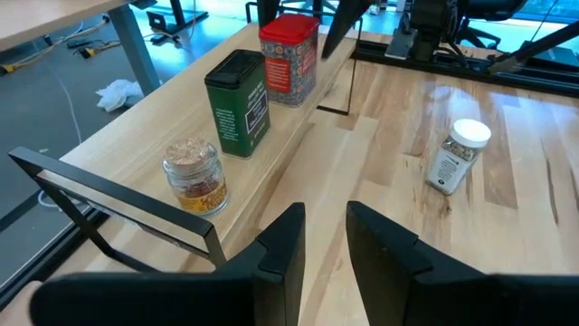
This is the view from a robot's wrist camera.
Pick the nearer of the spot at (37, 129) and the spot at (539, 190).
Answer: the spot at (539, 190)
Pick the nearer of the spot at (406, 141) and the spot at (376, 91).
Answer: the spot at (406, 141)
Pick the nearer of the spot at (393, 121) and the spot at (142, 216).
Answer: the spot at (142, 216)
